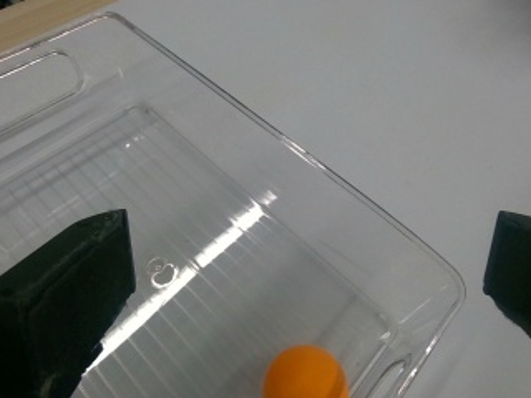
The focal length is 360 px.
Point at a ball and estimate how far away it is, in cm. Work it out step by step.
Pixel: (306, 373)
Opposite edges: (266, 371), (344, 371)
Apparent size = 344 − 266 = 78 px
True size ≈ 3.7 cm
Depth = focal length × true size / apparent size = 360 × 3.7 / 78 = 17.1 cm
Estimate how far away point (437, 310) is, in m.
0.225
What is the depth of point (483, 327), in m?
0.222
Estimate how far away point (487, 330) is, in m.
0.221
